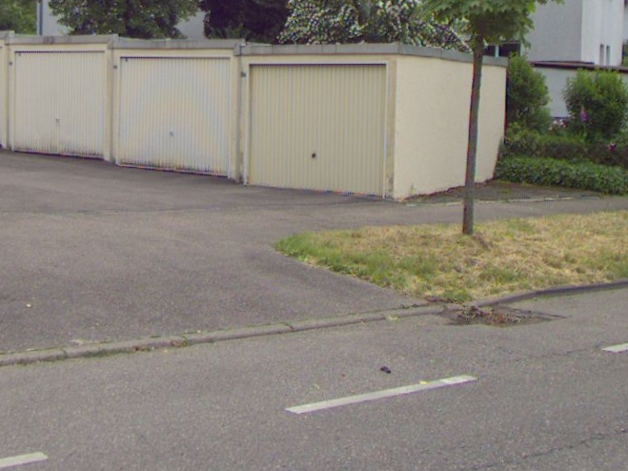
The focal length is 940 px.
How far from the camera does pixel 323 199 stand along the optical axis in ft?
46.8

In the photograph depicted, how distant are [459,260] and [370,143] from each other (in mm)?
6334

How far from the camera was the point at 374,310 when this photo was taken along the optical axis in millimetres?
8380

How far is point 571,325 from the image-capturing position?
26.4 feet

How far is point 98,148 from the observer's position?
18.6 m

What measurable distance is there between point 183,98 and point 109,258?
8.95 meters

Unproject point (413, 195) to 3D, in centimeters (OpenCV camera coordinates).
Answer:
(153, -63, 1562)

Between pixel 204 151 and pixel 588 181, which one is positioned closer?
pixel 204 151

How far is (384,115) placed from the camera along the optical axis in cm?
1578

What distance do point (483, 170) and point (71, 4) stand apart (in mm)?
11781

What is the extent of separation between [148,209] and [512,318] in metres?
5.53

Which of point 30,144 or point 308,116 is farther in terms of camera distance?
point 30,144

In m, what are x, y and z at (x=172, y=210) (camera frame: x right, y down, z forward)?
(-1.85, -0.31, 12.25)

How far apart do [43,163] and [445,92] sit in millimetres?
7515

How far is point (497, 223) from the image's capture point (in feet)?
39.6

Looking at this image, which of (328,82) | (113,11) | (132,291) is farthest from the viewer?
(113,11)

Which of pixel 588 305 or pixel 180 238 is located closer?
pixel 588 305

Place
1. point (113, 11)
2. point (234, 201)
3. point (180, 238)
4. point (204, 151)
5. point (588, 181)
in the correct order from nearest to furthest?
point (180, 238), point (234, 201), point (204, 151), point (588, 181), point (113, 11)

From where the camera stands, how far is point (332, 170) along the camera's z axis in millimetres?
16426

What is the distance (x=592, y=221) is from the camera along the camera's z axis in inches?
518

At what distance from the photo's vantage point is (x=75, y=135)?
1888cm

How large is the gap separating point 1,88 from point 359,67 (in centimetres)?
846

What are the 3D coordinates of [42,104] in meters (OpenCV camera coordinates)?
(-5.73, -2.63, 19.21)
